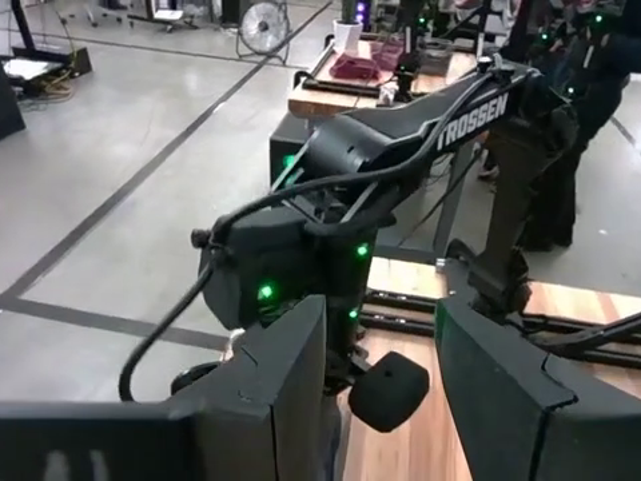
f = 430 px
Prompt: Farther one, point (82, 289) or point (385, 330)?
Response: Point (82, 289), it's more distant.

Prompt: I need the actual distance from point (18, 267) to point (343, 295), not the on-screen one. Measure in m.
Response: The distance is about 2.25 m.

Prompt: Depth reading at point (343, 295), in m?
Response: Roughly 0.34 m.

